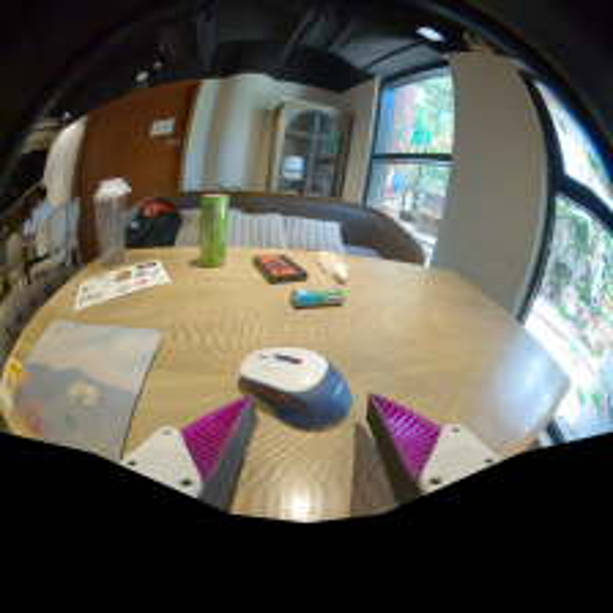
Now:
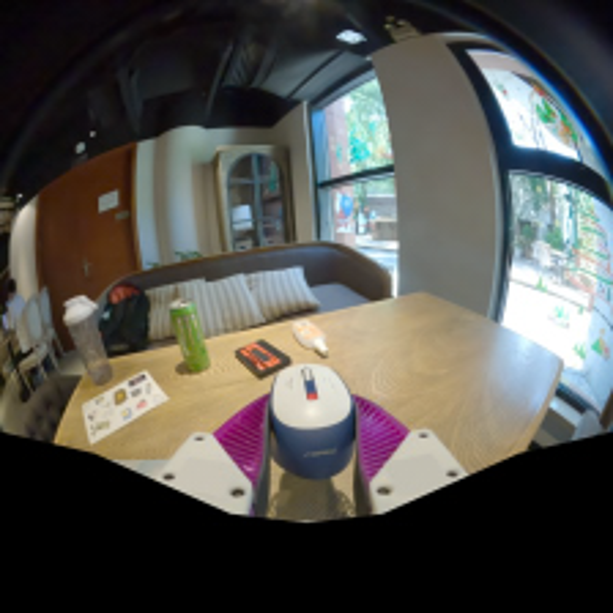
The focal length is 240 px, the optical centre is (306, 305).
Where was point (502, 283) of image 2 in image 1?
[529, 295]
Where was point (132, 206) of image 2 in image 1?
[185, 136]
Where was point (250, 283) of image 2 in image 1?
[285, 224]
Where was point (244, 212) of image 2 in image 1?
[296, 163]
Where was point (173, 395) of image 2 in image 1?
[177, 280]
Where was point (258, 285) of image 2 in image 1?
[293, 228]
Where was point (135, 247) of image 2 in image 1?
[179, 174]
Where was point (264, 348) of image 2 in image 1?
[283, 261]
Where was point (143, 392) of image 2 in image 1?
[148, 274]
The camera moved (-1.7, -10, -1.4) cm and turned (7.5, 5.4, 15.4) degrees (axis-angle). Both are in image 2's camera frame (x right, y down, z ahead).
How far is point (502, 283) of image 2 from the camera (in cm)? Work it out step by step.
In image 1: (529, 295)
Lens distortion: too large to triangulate
Estimated depth: about 89.8 cm
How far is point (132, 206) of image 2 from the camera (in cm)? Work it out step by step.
In image 1: (185, 136)
Lens distortion: too large to triangulate
Estimated depth: about 209.0 cm
